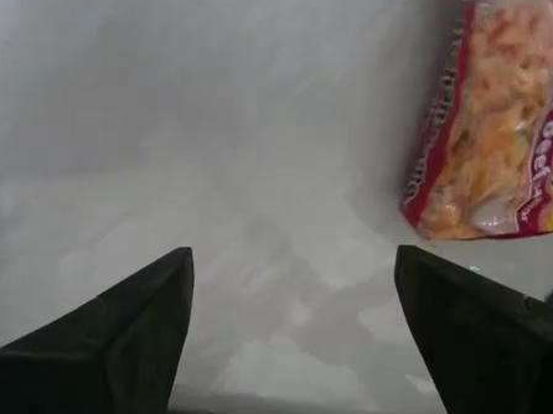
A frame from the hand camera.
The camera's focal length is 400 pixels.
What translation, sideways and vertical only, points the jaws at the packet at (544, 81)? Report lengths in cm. Right 9.3 cm and up 4.5 cm
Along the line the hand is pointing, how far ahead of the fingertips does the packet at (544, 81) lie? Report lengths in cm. 5.3 cm
